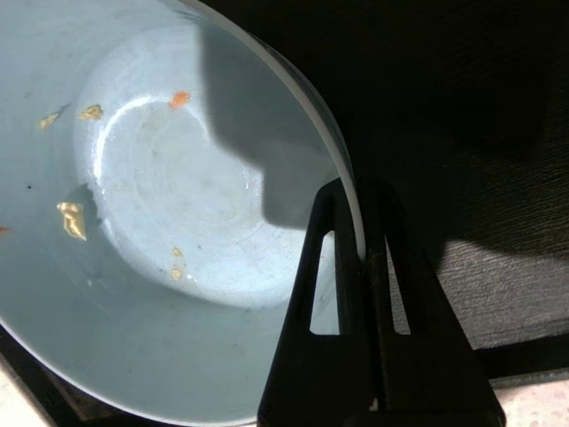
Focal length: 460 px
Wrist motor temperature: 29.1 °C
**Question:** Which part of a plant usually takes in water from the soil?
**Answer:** The roots

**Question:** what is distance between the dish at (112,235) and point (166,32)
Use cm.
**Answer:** 8.3

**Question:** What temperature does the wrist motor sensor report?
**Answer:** 29.1 °C

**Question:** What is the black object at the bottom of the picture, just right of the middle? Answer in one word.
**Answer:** Gripper

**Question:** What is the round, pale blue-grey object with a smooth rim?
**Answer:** It is a bowl-like container with a few bits of food or debris inside.

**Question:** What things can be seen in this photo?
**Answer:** A pale round container with small yellowish and orange scraps in it, a black gripper, and a dark textured surface.

